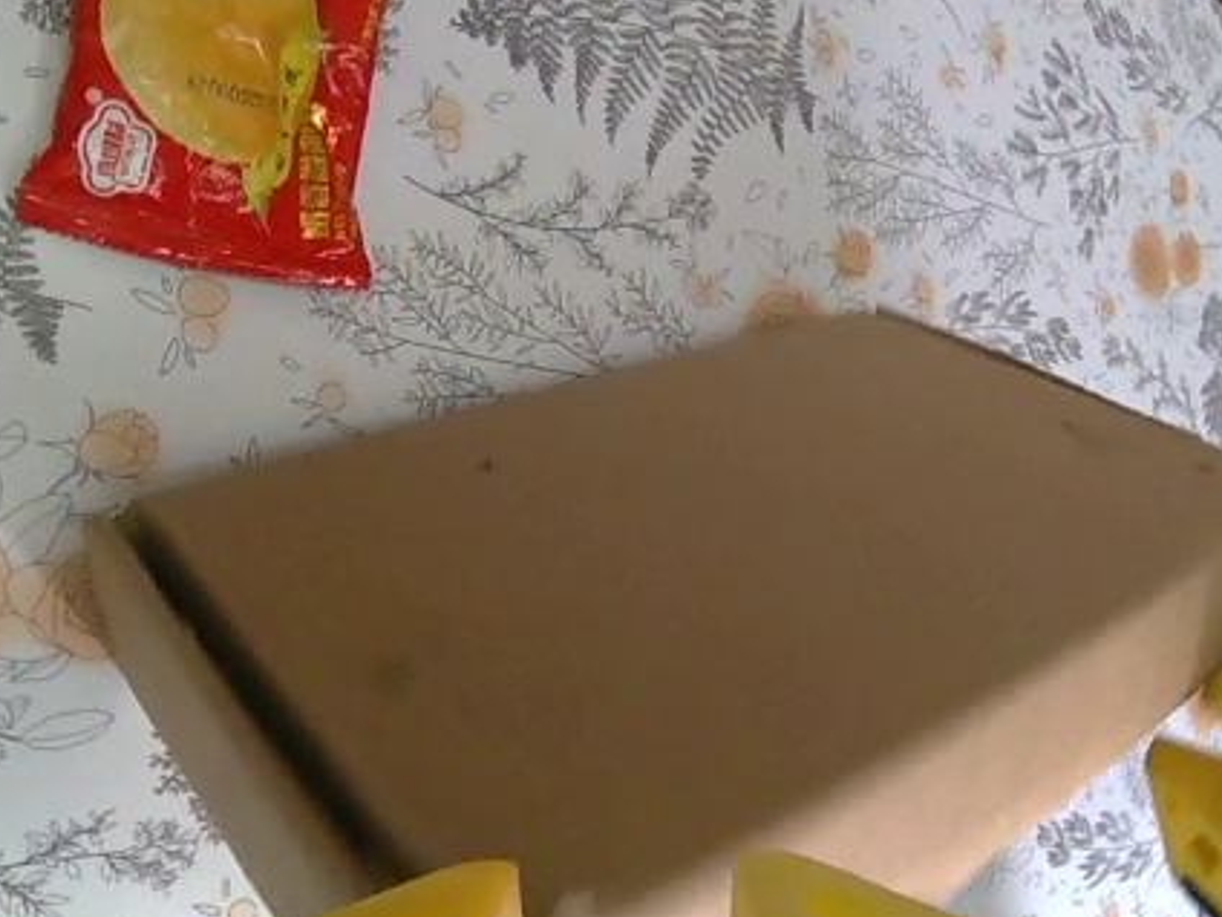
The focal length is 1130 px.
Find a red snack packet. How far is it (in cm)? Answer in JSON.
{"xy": [206, 145], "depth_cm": 27.8}
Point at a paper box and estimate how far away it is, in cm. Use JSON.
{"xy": [834, 592], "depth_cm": 23.6}
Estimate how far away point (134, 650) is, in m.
0.25
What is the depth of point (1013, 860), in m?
0.50
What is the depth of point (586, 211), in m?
0.37
